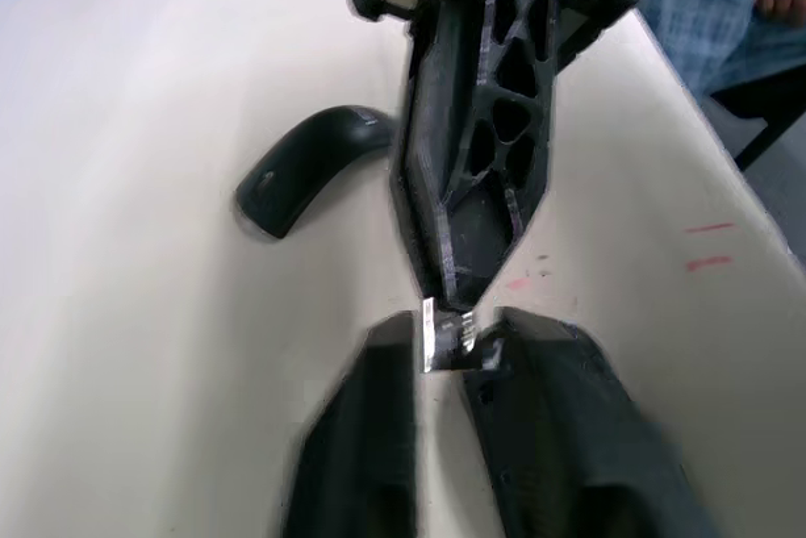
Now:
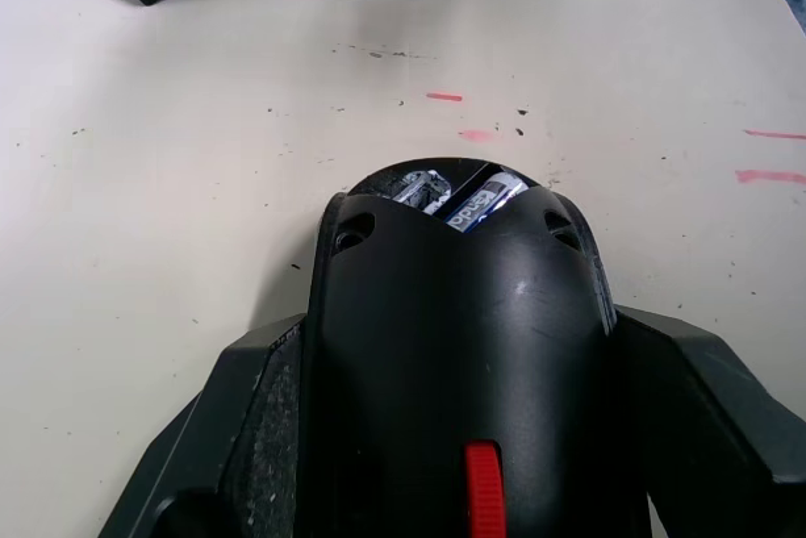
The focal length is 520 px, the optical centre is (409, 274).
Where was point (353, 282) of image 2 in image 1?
[490, 419]
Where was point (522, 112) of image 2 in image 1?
[541, 257]
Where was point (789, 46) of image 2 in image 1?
[704, 149]
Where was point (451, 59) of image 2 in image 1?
hidden
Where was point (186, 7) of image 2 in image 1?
[302, 233]
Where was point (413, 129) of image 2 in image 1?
hidden
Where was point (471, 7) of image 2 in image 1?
hidden
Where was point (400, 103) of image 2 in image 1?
hidden
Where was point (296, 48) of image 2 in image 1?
[384, 246]
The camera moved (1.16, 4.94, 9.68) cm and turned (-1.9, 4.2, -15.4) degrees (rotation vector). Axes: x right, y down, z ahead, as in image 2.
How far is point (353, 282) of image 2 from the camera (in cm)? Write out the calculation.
Match in image 1: (490, 419)
Lens distortion: small
Without the rotation = (490, 419) rotated by (1.9, -4.2, 15.4) degrees = (413, 411)
Disparity in y = 411 - 282 = 129 px
Pixels from centre = 411 - 274 = 137 px
Depth = (focal length × move down - pixels from centre × move ahead) / disparity = (520 × 4.94 - 137 × 9.68) / 129 = (2568.8 - 1326.16) / 129 = 1242.64 / 129 = 9.6 cm
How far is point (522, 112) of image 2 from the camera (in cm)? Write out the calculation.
Match in image 1: (541, 257)
Lens distortion: small
Without the rotation = (541, 257) rotated by (1.9, -4.2, 15.4) degrees = (504, 270)
Disparity in y = 270 - 112 = 158 px
Pixels from centre = 270 - 274 = -4 px
Depth = (focal length × move down - pixels from centre × move ahead) / disparity = (520 × 4.94 - (-4) × 9.68) / 158 = (2568.8 - (-38.72)) / 158 = 2607.52 / 158 = 16.5 cm
